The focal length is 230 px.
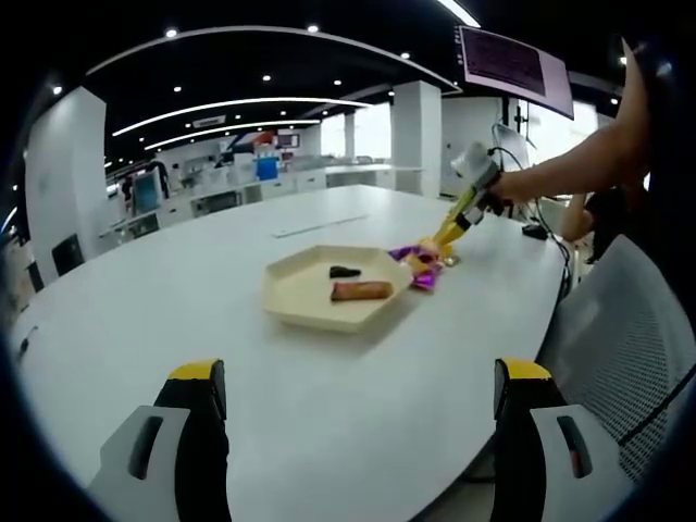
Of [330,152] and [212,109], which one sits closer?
[212,109]

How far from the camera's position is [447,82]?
317.2cm

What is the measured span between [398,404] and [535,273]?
0.40 metres

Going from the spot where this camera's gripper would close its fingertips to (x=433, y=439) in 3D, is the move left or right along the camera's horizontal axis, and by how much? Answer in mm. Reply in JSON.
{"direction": "right", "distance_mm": 65}

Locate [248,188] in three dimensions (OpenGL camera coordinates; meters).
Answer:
(-1.376, 0.950, -2.567)

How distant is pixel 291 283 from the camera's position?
0.35m

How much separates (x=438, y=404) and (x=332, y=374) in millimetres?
107

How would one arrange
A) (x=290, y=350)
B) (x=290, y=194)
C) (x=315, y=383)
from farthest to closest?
(x=290, y=194), (x=290, y=350), (x=315, y=383)

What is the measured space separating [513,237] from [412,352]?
537 millimetres

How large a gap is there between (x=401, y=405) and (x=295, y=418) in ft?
0.31

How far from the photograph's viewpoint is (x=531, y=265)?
0.40m

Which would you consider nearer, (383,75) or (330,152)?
(383,75)

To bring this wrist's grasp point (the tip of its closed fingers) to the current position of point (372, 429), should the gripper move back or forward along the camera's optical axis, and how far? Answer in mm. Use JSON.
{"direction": "forward", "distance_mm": 31}

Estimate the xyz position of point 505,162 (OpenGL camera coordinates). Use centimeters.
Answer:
(62.3, 42.8, -75.6)

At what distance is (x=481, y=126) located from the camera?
12.048 ft

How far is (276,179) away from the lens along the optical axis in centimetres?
230.3

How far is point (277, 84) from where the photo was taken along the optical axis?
3.54 meters

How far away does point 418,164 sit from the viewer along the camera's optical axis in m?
4.02

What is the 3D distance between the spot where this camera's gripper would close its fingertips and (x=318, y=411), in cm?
9.7

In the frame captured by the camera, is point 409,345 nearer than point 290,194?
Yes

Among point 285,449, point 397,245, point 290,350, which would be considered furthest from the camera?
point 397,245

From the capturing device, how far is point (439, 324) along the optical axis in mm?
271

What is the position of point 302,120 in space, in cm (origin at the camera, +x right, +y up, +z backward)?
(-156.9, 412.8, -555.3)

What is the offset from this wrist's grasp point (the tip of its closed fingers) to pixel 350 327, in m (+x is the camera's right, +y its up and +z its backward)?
(-0.005, -0.020, -0.123)

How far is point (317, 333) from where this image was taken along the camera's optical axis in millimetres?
265

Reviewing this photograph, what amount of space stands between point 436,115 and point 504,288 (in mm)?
4782

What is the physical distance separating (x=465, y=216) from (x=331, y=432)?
15.49 inches
